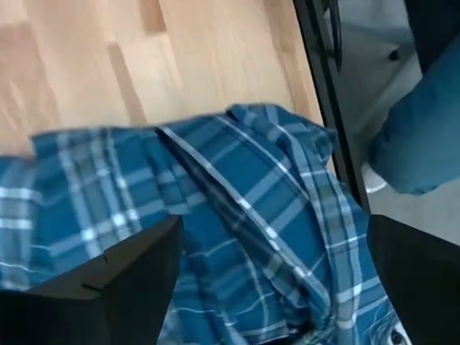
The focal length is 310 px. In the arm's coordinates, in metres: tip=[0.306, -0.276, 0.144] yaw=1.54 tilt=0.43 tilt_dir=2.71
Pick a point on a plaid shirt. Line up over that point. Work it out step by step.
Plaid shirt: at (227, 169)
Spot straight below the gripper: (253, 219)
Offset right in the image ≈ -0.011 m
Offset up in the image ≈ 0.024 m
Image right, in the arm's axes = (cos(yaw), sin(yaw)) = (cos(1.54), sin(1.54)) = (0.031, 1.000)
Image up, in the arm's axes = (-sin(yaw), cos(yaw)) = (-1.000, 0.031)
Move = offset right × image right + offset up × image up = -0.011 × (0.031, 1.000) + 0.024 × (-1.000, 0.031) = (-0.024, -0.010) m
Target = tip + move = (0.306, -0.276) + (-0.024, -0.010) = (0.282, -0.286) m
Distance to move = √((-0.024)² + (-0.010)²) = 0.026 m
Lined up before moving (within 0.02 m)? 0.026 ≥ 0.02, so no
